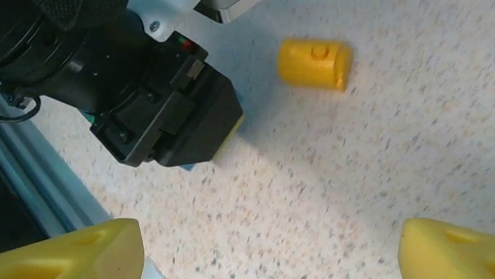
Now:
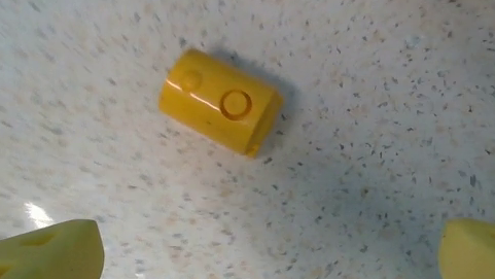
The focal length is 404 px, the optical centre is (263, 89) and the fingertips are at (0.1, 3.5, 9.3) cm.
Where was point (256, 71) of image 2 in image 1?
[330, 41]
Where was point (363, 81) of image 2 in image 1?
[401, 27]
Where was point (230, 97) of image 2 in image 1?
[315, 49]
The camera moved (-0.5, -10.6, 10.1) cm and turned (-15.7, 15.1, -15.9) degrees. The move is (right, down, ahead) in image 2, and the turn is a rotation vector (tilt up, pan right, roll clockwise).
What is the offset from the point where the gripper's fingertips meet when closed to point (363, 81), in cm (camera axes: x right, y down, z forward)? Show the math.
In image 1: (401, 27)
Lens distortion: small
With the camera's turn undone = (401, 27) rotated by (15.7, -15.1, 15.9) degrees = (323, -58)
Parallax in y = -58 - 81 = -139 px
Pixels from centre = -58 - 89 = -147 px
Depth = (focal length * move down - pixels from centre * move ahead) / parallax = (404 * (-10.6) - (-147) * 10.1) / (-139) = (-4282.4 - (-1484.7)) / (-139) = -2797.7 / (-139) = 20.1 cm
Right of the camera = (x - centre x) * depth / focal length = (363 - 263) * 20.1 / 404 = 5.0 cm
Down from the camera = (y - centre y) * depth / focal length = (81 - 89) * 20.1 / 404 = -0.4 cm
Offset = (right, down, depth) - fingertips = (5.0, -0.4, 20.1) - (0.1, 3.5, 9.3) = (4.9, -3.9, 10.8) cm
Between the fingers? no
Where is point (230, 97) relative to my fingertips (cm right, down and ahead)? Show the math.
In image 1: (315, 49)
Lens distortion: small
With the camera's turn undone = (315, 49) rotated by (15.7, -15.1, 15.9) degrees = (234, -66)
Parallax in y = -66 - 97 = -163 px
Pixels from centre = -66 - 89 = -155 px
Depth = (focal length * move down - pixels from centre * move ahead) / parallax = (404 * (-10.6) - (-155) * 10.1) / (-163) = (-4282.4 - (-1565.5)) / (-163) = -2716.9 / (-163) = 16.7 cm
Right of the camera = (x - centre x) * depth / focal length = (230 - 263) * 16.7 / 404 = -1.4 cm
Down from the camera = (y - centre y) * depth / focal length = (97 - 89) * 16.7 / 404 = 0.3 cm
Offset = (right, down, depth) - fingertips = (-1.4, 0.3, 16.7) - (0.1, 3.5, 9.3) = (-1.5, -3.2, 7.4) cm
Between the fingers? no
